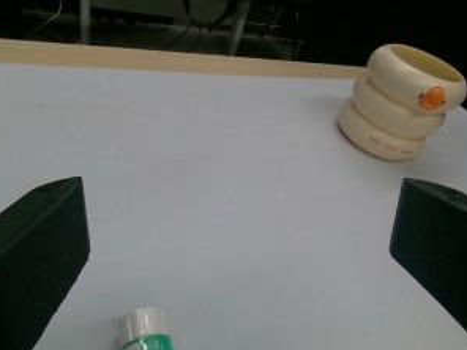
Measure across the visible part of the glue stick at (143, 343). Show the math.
Real size: about 2.3 cm
Edges: (122, 344), (171, 342)
Apparent size = sqrt((171 - 122)^2 + (344 - 342)^2) = 49 px
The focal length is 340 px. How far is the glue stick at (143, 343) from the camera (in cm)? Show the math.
Distance from the camera = focal length * real size / apparent size = 340 * 2.3 / 49 = 16.0 cm
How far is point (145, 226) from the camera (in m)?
0.238
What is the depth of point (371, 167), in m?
0.372
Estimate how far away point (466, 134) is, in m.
0.510
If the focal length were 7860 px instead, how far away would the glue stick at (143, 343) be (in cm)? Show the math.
Distance from the camera = focal length * real size / apparent size = 7860 * 2.3 / 49 = 368.9 cm
